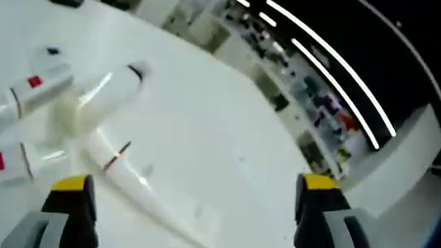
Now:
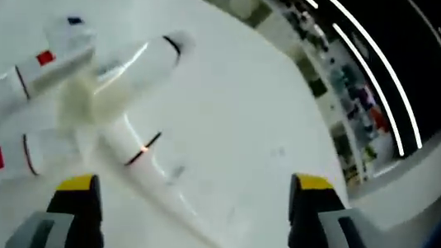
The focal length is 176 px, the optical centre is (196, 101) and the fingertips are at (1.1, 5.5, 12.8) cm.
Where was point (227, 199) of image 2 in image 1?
[195, 199]
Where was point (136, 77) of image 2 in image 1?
[107, 99]
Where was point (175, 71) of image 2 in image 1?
[141, 93]
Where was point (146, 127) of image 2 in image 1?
[117, 137]
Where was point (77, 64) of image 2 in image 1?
[62, 87]
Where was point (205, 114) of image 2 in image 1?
[168, 128]
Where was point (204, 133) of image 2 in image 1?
[168, 143]
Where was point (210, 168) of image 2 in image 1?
[176, 172]
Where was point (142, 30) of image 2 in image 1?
[110, 58]
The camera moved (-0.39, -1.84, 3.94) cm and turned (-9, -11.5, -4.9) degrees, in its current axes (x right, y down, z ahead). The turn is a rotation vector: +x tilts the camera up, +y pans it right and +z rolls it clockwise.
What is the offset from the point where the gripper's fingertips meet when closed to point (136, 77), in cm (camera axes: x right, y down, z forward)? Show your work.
In image 1: (107, 99)
Lens distortion: too large to triangulate
Depth by eye ≈ 19.2 cm
Right of the camera ≈ -6.9 cm
Down from the camera ≈ -2.8 cm
From the fingertips = (right, down, depth) - fingertips = (-6.9, -2.8, 19.2) - (1.1, 5.5, 12.8) = (-8.0, -8.3, 6.4) cm
Between the fingers? no
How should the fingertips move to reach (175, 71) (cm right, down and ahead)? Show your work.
In image 1: (141, 93)
Lens distortion: small
Without the rotation = (141, 93) rotated by (9, 11.5, 4.9) degrees = (179, 63)
Disparity in y = 63 - 71 = -8 px, too small to triangulate
Depth by eye ≈ 23.7 cm
Right of the camera ≈ -2.8 cm
Down from the camera ≈ -4.2 cm
From the fingertips = (right, down, depth) - fingertips = (-2.8, -4.2, 23.7) - (1.1, 5.5, 12.8) = (-3.9, -9.7, 10.9) cm
Between the fingers? no
